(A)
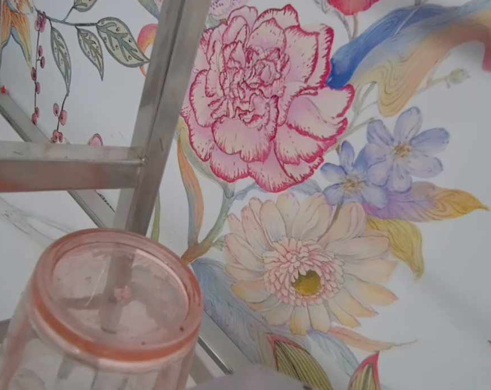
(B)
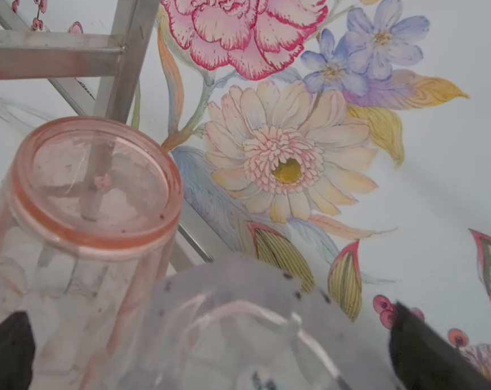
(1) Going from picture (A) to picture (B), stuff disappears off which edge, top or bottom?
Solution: top
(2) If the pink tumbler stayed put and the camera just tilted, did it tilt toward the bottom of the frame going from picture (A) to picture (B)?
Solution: yes
